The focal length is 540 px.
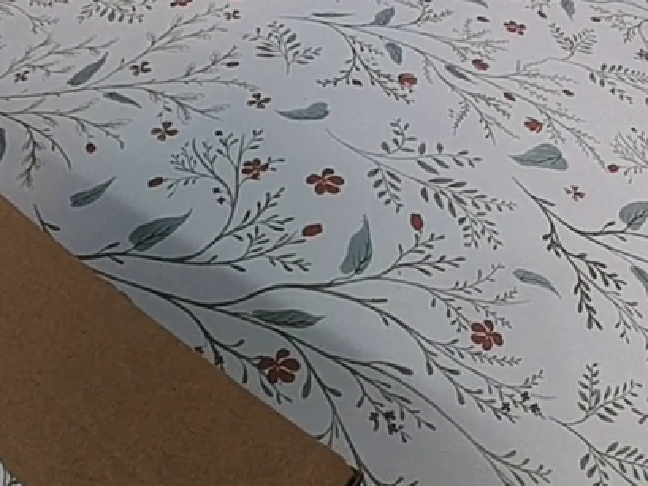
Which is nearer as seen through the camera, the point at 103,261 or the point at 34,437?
the point at 34,437

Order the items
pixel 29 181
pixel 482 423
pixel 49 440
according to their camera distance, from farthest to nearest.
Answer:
pixel 29 181 > pixel 482 423 > pixel 49 440

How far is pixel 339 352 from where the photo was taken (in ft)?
0.71

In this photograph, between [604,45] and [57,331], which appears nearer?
[57,331]

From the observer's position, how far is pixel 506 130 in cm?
28.8

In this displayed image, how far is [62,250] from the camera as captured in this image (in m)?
0.13

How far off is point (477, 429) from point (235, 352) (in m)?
0.10

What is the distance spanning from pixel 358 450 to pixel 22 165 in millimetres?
230

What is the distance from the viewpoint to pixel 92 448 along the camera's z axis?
101mm

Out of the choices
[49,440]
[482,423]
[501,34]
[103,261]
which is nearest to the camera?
[49,440]

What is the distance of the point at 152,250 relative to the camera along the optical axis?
238 mm

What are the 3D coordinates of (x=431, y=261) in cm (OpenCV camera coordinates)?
(4.8, 0.8, 24.0)

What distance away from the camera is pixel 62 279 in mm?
124

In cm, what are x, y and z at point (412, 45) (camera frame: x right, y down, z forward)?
(5.8, -12.6, 32.7)

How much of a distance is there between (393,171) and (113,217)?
14.0cm

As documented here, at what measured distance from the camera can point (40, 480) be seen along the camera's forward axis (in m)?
0.10

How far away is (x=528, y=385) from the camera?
210 mm

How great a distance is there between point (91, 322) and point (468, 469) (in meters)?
0.15

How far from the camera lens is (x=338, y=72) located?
0.31 m

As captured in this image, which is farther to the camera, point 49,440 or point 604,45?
point 604,45

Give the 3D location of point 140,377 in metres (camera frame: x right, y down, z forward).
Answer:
(-0.040, 0.029, 0.111)

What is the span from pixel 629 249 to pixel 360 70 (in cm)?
18.1

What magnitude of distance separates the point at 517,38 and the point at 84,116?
0.930 feet
